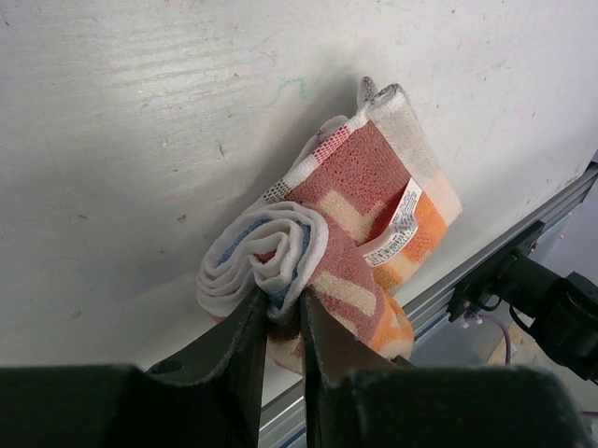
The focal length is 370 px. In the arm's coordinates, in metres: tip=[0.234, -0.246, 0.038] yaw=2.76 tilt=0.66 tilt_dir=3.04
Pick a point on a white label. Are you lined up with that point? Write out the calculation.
White label: at (383, 247)
Where the gripper would land if lowered straight down: (246, 247)
Offset right in the image ~ 0.050 m
Offset up in the image ~ -0.001 m
Image right, in the arm's axes = (cos(yaw), sin(yaw)) = (cos(2.76), sin(2.76)) = (-0.928, 0.372)
Image up, in the arm's axes = (-sin(yaw), cos(yaw)) = (-0.372, -0.928)
Move = offset right * image right + offset up * image up = 0.050 * (-0.928, 0.372) + (-0.001) * (-0.372, -0.928) = (-0.046, 0.020) m
New position = tip + move = (0.234, -0.246) + (-0.046, 0.020) = (0.188, -0.226) m
Distance to move = sqrt((-0.046)**2 + 0.020**2) = 0.050 m
Lined up (within 0.02 m)? 0.050 >= 0.02, so no
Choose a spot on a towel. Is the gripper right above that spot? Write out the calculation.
Towel: at (364, 204)
Where the gripper would land if lowered straight down: (246, 247)
Offset right in the image ~ 0.046 m
Offset up in the image ~ 0.019 m
Image right, in the arm's axes = (cos(yaw), sin(yaw)) = (cos(2.76), sin(2.76)) = (-0.928, 0.372)
Image up, in the arm's axes = (-sin(yaw), cos(yaw)) = (-0.372, -0.928)
Move = offset right * image right + offset up * image up = 0.046 * (-0.928, 0.372) + 0.019 * (-0.372, -0.928) = (-0.050, -0.001) m
New position = tip + move = (0.234, -0.246) + (-0.050, -0.001) = (0.184, -0.247) m
Distance to move = sqrt((-0.050)**2 + (-0.001)**2) = 0.050 m
Lined up (within 0.02 m)? 0.050 >= 0.02, so no
